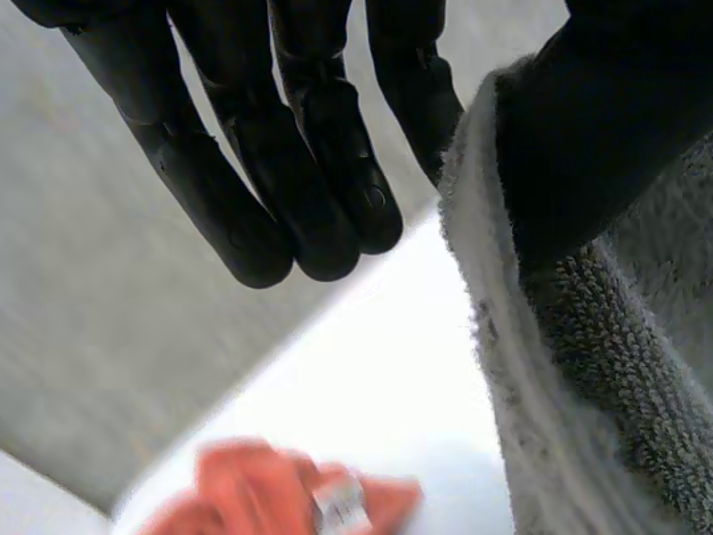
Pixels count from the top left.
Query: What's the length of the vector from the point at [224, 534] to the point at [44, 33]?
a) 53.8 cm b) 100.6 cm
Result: a
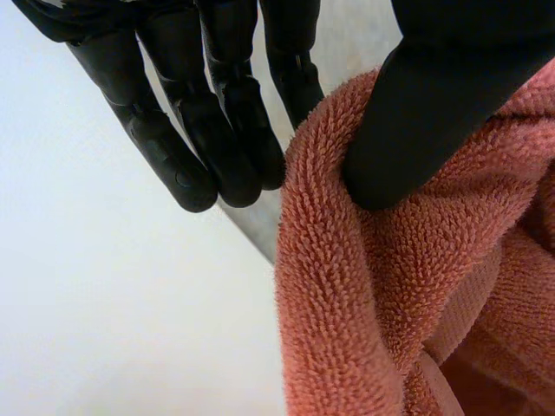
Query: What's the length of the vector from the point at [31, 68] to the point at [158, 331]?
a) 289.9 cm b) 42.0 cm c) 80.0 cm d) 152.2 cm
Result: b
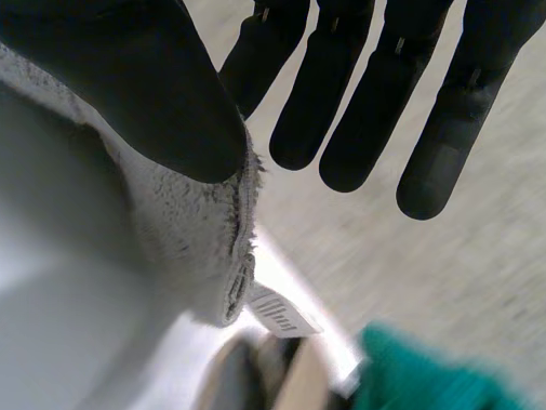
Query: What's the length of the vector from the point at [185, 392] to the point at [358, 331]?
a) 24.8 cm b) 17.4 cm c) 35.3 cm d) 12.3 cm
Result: c
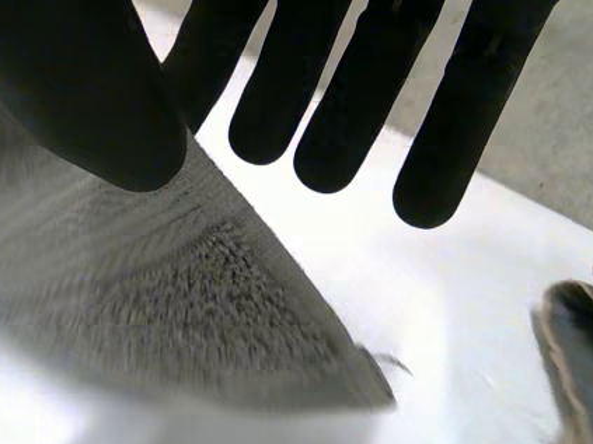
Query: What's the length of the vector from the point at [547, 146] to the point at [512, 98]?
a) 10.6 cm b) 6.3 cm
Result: b
